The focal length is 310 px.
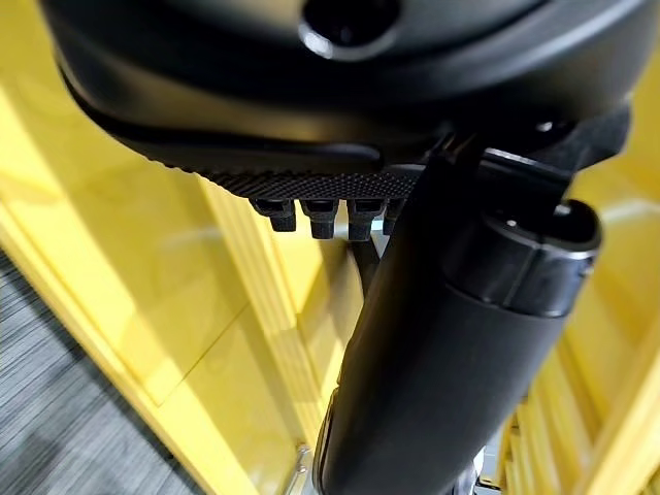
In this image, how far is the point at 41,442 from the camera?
1.975 feet

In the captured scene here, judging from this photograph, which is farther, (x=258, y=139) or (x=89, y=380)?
(x=89, y=380)

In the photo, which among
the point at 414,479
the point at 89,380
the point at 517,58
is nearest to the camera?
the point at 517,58

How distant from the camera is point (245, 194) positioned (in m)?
0.093

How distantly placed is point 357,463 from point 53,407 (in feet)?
2.699

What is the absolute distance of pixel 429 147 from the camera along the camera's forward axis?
6.2cm

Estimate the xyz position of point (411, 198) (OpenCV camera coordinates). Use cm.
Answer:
(1.5, -1.4, 7.1)

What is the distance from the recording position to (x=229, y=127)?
0.062 meters

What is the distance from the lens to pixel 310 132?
0.061 meters

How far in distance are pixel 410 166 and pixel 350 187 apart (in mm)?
25

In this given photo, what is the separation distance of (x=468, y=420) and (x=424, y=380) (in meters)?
0.016

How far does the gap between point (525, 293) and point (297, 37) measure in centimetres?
6.1

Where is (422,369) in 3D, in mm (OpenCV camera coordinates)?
(19, 27, 77)

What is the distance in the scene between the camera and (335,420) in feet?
0.332

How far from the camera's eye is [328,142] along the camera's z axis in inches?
2.48

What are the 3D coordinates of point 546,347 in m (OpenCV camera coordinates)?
(0.045, 0.020, 0.070)

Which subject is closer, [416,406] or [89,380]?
[416,406]

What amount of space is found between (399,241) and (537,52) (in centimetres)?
4.2

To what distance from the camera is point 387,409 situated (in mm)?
86

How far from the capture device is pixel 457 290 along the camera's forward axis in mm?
66

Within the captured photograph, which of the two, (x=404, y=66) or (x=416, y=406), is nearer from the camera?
(x=404, y=66)

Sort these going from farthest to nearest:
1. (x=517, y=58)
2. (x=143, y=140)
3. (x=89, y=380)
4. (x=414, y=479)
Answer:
1. (x=89, y=380)
2. (x=414, y=479)
3. (x=143, y=140)
4. (x=517, y=58)
